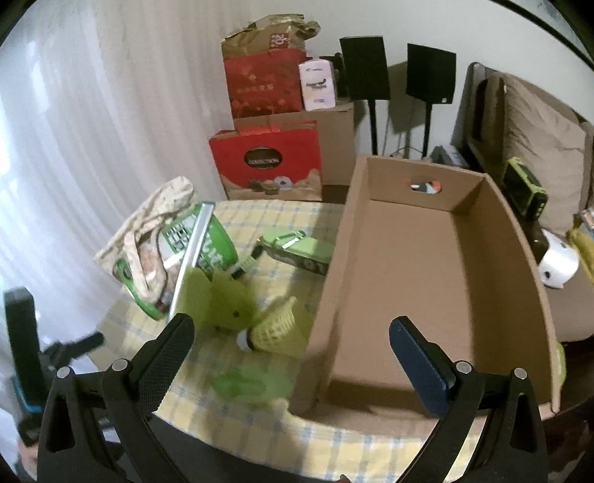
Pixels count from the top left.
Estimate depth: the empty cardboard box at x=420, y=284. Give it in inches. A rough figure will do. Roughly 11in from the viewpoint.
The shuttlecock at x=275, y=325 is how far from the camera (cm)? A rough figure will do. That's 23cm.
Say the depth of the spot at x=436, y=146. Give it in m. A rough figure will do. The spot at x=436, y=146 sits about 0.89m away.
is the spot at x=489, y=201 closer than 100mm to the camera Nope.
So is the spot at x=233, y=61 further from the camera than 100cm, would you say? Nope.
